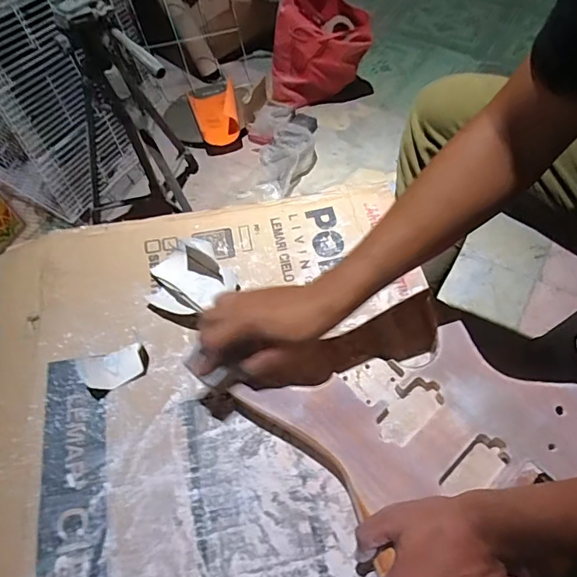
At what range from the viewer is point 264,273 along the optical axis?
604mm

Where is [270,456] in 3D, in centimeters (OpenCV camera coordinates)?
(-1.9, 18.0, 48.9)

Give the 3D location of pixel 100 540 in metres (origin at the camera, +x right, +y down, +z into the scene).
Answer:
(-0.178, 0.242, 0.446)

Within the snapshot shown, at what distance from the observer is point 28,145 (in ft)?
3.348

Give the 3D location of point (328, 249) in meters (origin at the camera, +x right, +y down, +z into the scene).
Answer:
(0.055, -0.052, 0.618)

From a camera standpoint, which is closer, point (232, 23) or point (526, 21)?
point (232, 23)

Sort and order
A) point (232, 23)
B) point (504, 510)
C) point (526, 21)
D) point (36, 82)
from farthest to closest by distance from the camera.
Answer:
point (526, 21) > point (232, 23) > point (36, 82) > point (504, 510)

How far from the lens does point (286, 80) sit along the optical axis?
137.3cm

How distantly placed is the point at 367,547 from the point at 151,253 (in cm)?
43.6

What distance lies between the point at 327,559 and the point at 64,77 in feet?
3.359

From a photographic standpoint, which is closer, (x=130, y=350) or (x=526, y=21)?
(x=130, y=350)

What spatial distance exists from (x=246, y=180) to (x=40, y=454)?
93.2 cm

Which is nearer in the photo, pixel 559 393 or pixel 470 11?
pixel 559 393

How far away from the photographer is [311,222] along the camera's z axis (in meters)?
0.639

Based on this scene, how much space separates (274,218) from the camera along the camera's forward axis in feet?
2.122

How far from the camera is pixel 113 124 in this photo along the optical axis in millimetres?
1123

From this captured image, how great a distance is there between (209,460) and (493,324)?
74.8 centimetres

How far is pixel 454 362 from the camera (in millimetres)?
483

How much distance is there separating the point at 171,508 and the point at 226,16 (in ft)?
4.545

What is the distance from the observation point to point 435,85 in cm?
59.3

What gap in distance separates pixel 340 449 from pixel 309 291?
160 mm

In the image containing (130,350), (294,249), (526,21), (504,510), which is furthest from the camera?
(526,21)

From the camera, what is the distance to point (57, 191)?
1119 millimetres
